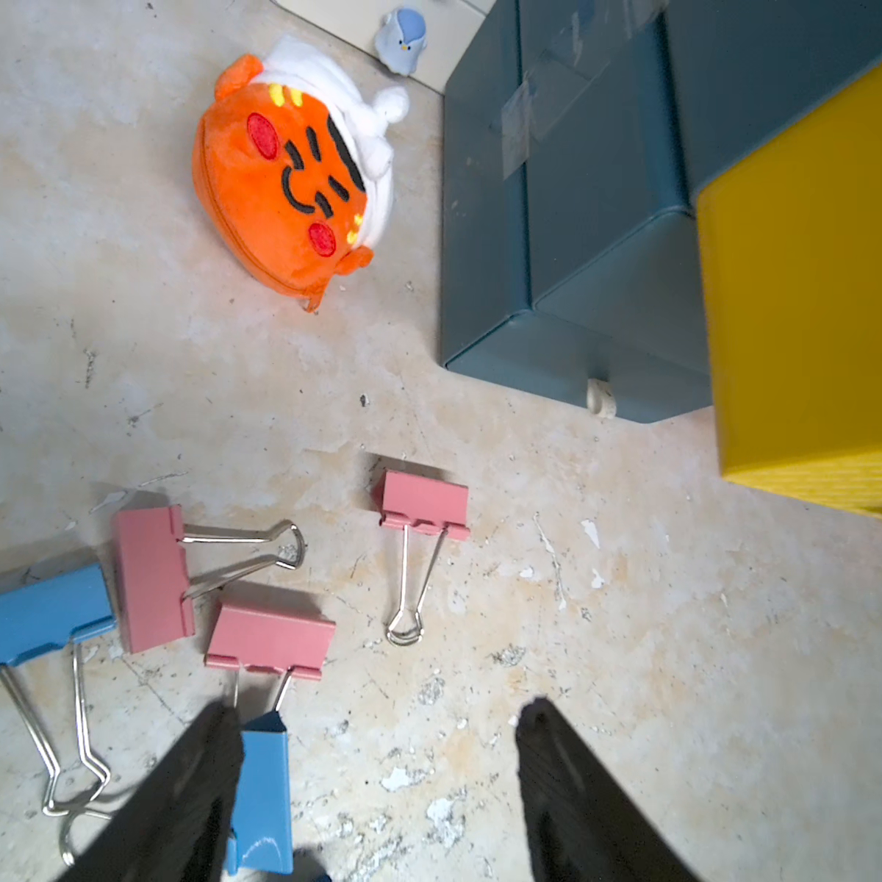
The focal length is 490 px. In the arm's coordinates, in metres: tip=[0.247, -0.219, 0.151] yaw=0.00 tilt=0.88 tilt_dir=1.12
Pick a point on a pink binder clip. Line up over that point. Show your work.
Pink binder clip: pixel (157, 592)
Going straight down, the gripper lands at: (243, 660)
Error right in the picture ≈ -0.036 m
Error up in the picture ≈ 0.025 m
Picture right, in the arm's axes = (cos(yaw), sin(yaw)) = (cos(0.00), sin(0.00)) = (1.000, 0.000)
Picture up, in the arm's axes = (-sin(yaw), cos(yaw)) = (0.000, 1.000)
Move = error right · picture right + error up · picture up = -0.036 · (1.000, 0.000) + 0.025 · (0.000, 1.000) = (-0.036, 0.025) m
Target = tip + move = (0.247, -0.219) + (-0.036, 0.025) = (0.211, -0.194) m
Distance to move = √((-0.036)² + 0.025²) = 0.044 m
Lined up already (within 0.02 m)? 0.044 ≥ 0.02, so no
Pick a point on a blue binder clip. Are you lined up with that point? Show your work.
Blue binder clip: pixel (260, 828)
Going straight down, the gripper lands at: (243, 660)
Error right in the picture ≈ 0.010 m
Error up in the picture ≈ -0.057 m
Picture right, in the arm's axes = (cos(yaw), sin(yaw)) = (cos(0.00), sin(0.00)) = (1.000, 0.000)
Picture up, in the arm's axes = (-sin(yaw), cos(yaw)) = (0.000, 1.000)
Move = error right · picture right + error up · picture up = 0.010 · (1.000, 0.000) + (-0.057) · (0.000, 1.000) = (0.010, -0.057) m
Target = tip + move = (0.247, -0.219) + (0.010, -0.057) = (0.257, -0.276) m
Distance to move = √(0.010² + (-0.057)²) = 0.058 m
Lined up (within 0.02 m)? 0.058 ≥ 0.02, so no
